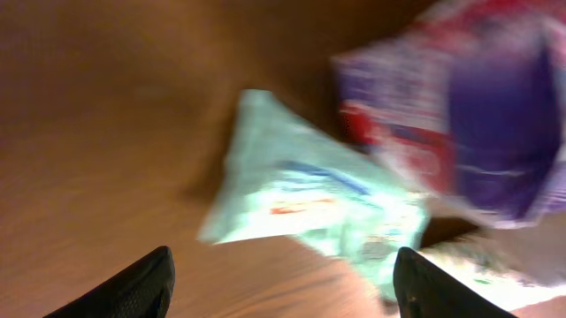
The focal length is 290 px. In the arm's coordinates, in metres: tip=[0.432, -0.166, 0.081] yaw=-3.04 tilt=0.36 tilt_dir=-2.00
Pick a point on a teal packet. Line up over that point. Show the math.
Teal packet: pixel (305, 191)
Going straight down, the gripper lands at: (259, 210)
Gap right in the picture ≈ 0.024 m
Gap up in the picture ≈ 0.011 m
Picture right, in the arm's axes = (cos(yaw), sin(yaw)) = (cos(-3.04), sin(-3.04)) = (-0.995, -0.101)
Picture up, in the arm's axes = (-sin(yaw), cos(yaw)) = (0.101, -0.995)
Move = gap right × picture right + gap up × picture up = 0.024 × (-0.995, -0.101) + 0.011 × (0.101, -0.995) = (-0.023, -0.013) m
New position = tip + move = (0.432, -0.166) + (-0.023, -0.013) = (0.409, -0.179) m
Length of the move = √((-0.023)² + (-0.013)²) = 0.026 m
Already lined up (within 0.02 m)? 0.026 ≥ 0.02, so no
